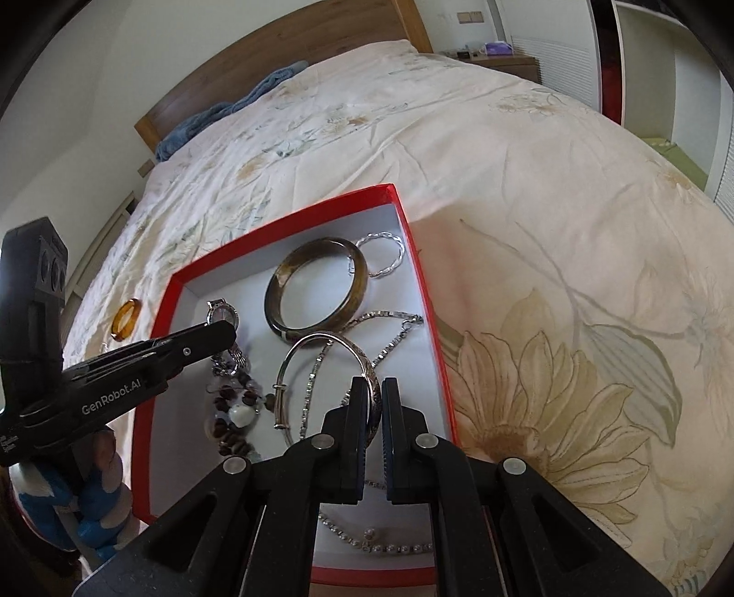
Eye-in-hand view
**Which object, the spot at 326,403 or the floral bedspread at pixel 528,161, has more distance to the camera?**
It's the floral bedspread at pixel 528,161.

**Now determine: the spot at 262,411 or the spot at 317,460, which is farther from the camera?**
The spot at 262,411, by depth.

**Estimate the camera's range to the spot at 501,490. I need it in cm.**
Close to 6.0 cm.

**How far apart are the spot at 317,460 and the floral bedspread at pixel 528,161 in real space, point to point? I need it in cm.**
About 22.6 cm.

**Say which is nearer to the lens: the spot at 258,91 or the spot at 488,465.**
The closer one is the spot at 488,465.

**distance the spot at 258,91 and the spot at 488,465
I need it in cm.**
Looks like 148.6 cm.

